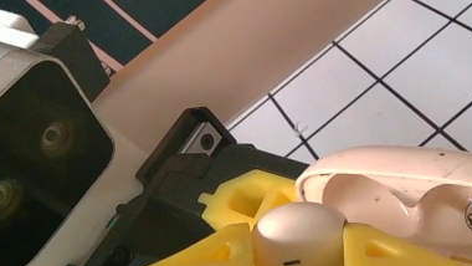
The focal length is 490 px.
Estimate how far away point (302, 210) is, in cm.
8.7
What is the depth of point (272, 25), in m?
0.645
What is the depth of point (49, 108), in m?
0.115
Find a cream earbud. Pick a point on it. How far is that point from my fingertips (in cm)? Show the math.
Where the fingertips would meet: at (298, 255), depth ≈ 9.3 cm
Cream earbud: at (297, 238), depth ≈ 8.3 cm
Ahead = object depth − fingertip depth = 8.3 − 9.3 = -1.0 cm
Right of the fingertips ≈ 0.0 cm
Down from the fingertips ≈ -0.7 cm
Distance = √(ahead² + right² + down²) = √((-1.0)² + 0.0² + (-0.7)²) = 1.2 cm
